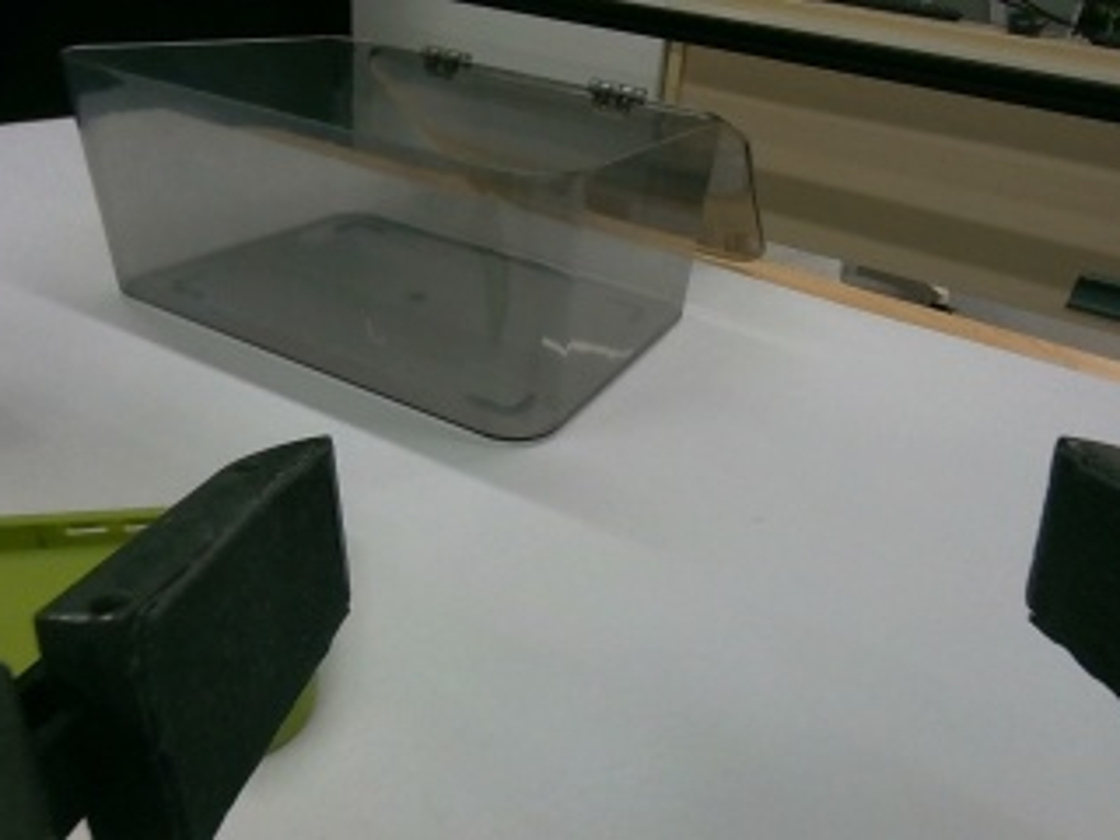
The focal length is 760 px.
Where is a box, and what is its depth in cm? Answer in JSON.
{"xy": [425, 218], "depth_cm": 24.5}
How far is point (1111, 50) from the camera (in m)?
1.117
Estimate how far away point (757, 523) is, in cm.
25.4
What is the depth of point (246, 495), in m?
0.074
